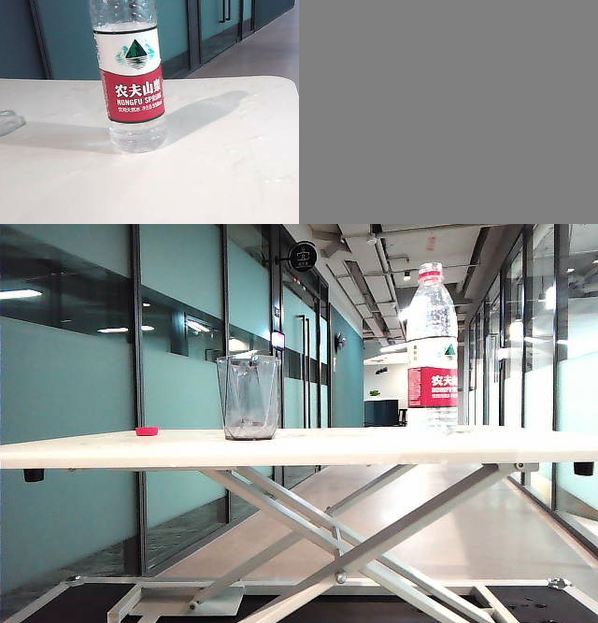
how far is point (x=115, y=121) from the bottle at (x=128, y=53) in real life
1) 17.9 cm 2) 11.7 cm 3) 7.6 cm
3

Verify: the bottle at (x=128, y=53) has smaller depth from the camera than point (x=30, y=67).
1) No 2) Yes
2

I'd like the distance from the camera to point (x=147, y=27).
1) 25.2 cm 2) 35.4 cm
2

Give me the range from the camera to point (x=106, y=39).
1) 77.5 cm 2) 169.2 cm 3) 35.5 cm
3

Who's farther from the camera here, point (x=115, y=121) or point (x=101, y=218)?
1) point (x=115, y=121) 2) point (x=101, y=218)
1

How far does point (x=30, y=67) sit from point (x=106, y=39)?
1) 369.4 cm 2) 186.7 cm
2

Does point (x=75, y=34) appear closer to the camera than point (x=208, y=199) in this picture?
1) Yes 2) No
2

